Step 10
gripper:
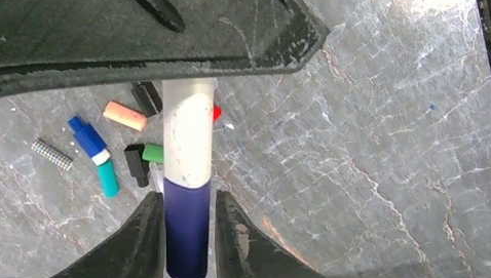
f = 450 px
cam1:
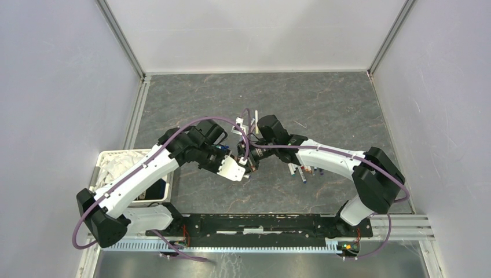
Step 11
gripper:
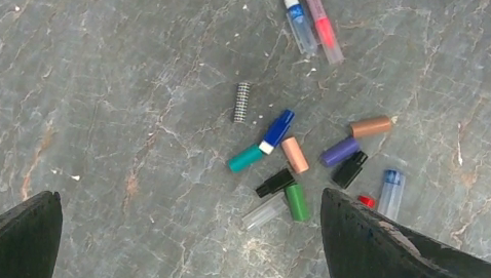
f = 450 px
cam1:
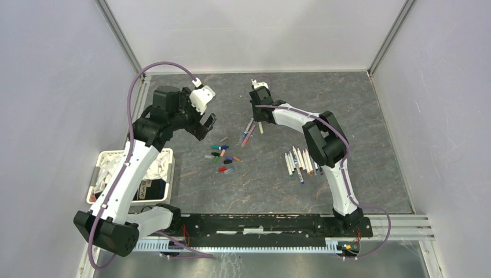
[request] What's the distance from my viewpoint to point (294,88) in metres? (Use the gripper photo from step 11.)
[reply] It's about 0.395 m away.
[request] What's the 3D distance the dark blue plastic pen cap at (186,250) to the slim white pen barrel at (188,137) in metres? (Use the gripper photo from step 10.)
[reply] About 0.032 m.
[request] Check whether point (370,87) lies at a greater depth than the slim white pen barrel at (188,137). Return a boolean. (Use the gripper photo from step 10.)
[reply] True
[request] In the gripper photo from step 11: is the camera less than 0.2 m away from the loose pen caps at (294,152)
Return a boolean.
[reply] False
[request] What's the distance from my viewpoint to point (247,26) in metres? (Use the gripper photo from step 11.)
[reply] 0.403 m or so.
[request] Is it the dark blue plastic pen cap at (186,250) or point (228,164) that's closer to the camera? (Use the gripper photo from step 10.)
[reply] That's the dark blue plastic pen cap at (186,250).
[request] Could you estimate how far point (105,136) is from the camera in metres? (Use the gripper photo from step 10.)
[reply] The depth is 0.338 m.
